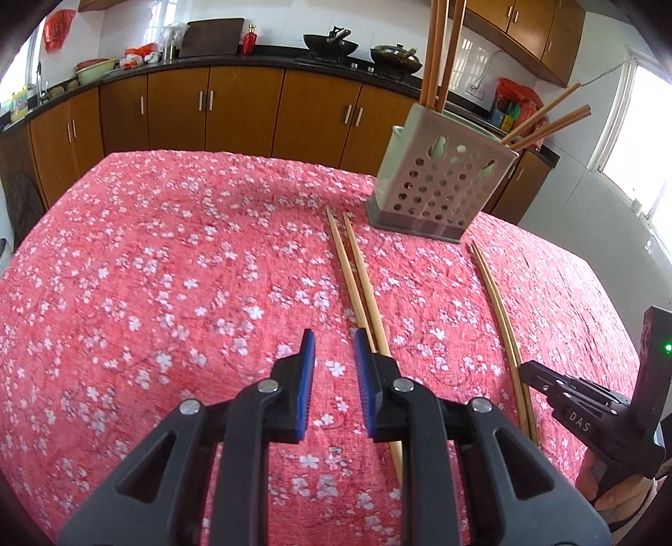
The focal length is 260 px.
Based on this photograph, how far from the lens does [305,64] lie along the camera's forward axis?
91.3 cm

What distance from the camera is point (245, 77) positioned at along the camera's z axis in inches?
35.76

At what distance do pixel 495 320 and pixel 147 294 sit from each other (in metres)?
0.317

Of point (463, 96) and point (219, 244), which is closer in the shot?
point (219, 244)

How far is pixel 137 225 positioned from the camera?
19.8 centimetres

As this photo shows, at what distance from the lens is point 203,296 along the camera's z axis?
17.1 centimetres

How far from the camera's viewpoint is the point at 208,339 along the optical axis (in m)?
0.151

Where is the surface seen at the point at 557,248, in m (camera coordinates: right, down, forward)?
(0.554, -0.063, 0.465)

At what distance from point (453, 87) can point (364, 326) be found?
6.835 ft

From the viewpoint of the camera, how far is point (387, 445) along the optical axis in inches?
5.13

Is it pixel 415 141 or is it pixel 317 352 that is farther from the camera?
pixel 415 141

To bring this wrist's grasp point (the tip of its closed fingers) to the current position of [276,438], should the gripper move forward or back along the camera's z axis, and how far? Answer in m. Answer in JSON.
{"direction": "back", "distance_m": 0.067}

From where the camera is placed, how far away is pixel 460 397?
162mm

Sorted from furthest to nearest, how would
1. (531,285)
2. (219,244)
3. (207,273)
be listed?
(531,285)
(219,244)
(207,273)

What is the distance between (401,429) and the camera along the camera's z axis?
0.064 metres

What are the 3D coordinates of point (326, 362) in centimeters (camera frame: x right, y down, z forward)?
(-0.6, 5.8, 16.3)

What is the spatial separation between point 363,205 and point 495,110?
79.05 inches

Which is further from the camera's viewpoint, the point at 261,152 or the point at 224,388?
the point at 261,152

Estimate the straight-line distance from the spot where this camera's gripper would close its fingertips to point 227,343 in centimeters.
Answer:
7.4

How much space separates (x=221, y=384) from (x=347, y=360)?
3.29 inches

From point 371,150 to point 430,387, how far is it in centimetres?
136.1

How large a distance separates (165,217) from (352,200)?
217 millimetres

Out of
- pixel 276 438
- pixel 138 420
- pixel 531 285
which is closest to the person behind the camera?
pixel 276 438

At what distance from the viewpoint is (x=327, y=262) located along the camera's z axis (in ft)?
0.742

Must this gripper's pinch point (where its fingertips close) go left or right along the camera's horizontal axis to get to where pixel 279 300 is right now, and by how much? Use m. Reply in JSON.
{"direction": "left", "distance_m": 0.041}

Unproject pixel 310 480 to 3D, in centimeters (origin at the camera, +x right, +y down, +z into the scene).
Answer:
(-1.3, 11.3, 10.8)

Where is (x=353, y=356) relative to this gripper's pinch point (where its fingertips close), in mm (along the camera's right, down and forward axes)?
(13, 21, 40)
